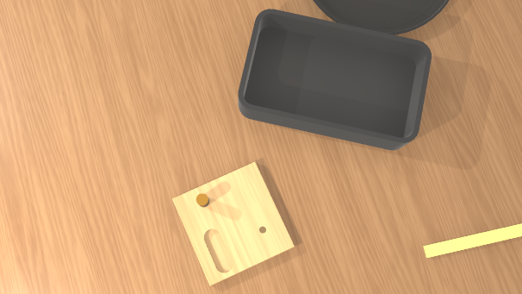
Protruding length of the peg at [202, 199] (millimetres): 21
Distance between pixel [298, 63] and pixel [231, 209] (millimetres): 175
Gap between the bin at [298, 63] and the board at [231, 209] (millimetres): 46
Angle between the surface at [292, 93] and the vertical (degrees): 90
